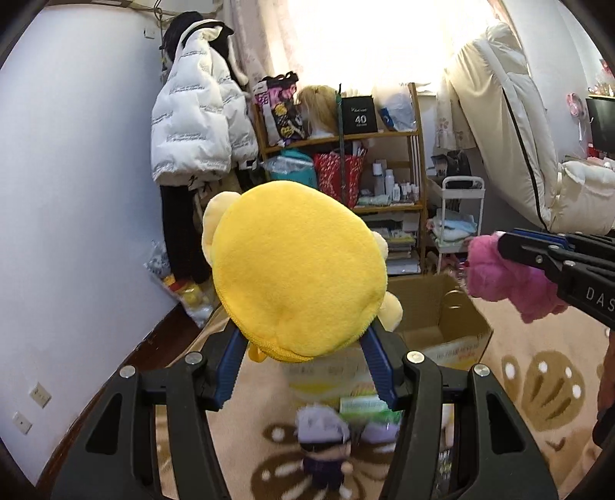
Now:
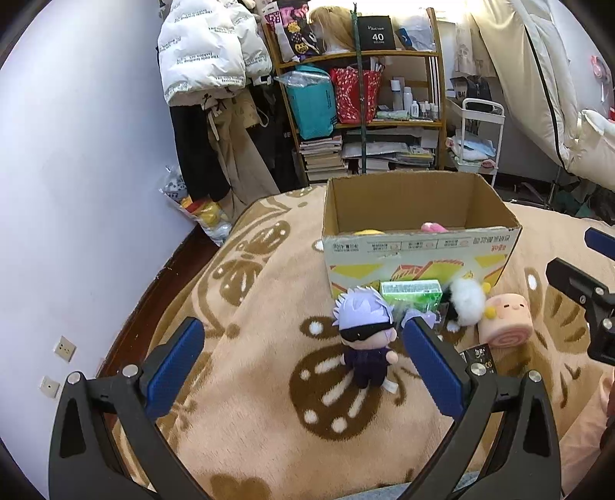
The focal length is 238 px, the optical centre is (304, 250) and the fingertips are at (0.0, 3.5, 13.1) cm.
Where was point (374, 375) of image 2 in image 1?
[330, 481]
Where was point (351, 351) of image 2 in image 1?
[309, 460]
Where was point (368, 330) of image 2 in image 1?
[322, 445]
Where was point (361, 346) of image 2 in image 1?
[317, 457]
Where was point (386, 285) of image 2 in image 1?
[345, 402]
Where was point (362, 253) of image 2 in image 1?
[318, 375]
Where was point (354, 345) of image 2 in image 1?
[312, 455]
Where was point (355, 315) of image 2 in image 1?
[311, 431]
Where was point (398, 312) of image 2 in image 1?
[358, 425]
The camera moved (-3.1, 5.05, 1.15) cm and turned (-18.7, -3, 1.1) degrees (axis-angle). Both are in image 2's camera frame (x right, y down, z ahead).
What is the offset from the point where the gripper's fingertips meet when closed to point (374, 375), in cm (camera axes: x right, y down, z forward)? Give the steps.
Match in image 1: (330, 481)
Lens distortion: large, but it mostly cancels out here
With the camera's turn undone = (330, 481) rotated by (18.7, 3, -1.1) degrees = (339, 364)
Parallax in x = 339 - 374 = -35 px
Pixels from centre = 339 - 304 = 35 px
Depth = (focal length * move right - pixels from centre * move ahead) / parallax = (238 * (-3.1) - 35 * 1.15) / (-35) = (-737.8 - 40.25) / (-35) = -778.05 / (-35) = 22.2 cm
Right of the camera ~ 7.5 cm
Down from the camera ~ 13.3 cm
Offset = (right, down, depth) - fingertips = (7.5, 13.3, 22.2) - (0.0, 3.5, 13.1) = (7.5, 9.8, 9.1) cm
Between the fingers? no
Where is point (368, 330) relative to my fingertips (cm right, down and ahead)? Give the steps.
Match in image 1: (322, 445)
Lens distortion: large, but it mostly cancels out here
With the camera's turn undone = (322, 445) rotated by (18.7, 3, -1.1) degrees = (333, 340)
Parallax in x = 333 - 368 = -35 px
Pixels from centre = 333 - 304 = 29 px
Depth = (focal length * move right - pixels from centre * move ahead) / parallax = (238 * (-3.1) - 29 * 1.15) / (-35) = (-737.8 - 33.35) / (-35) = -771.15 / (-35) = 22.0 cm
Right of the camera ~ 6.3 cm
Down from the camera ~ 7.9 cm
Offset = (right, down, depth) - fingertips = (6.3, 7.9, 22.0) - (0.0, 3.5, 13.1) = (6.3, 4.4, 8.9) cm
Between the fingers? no
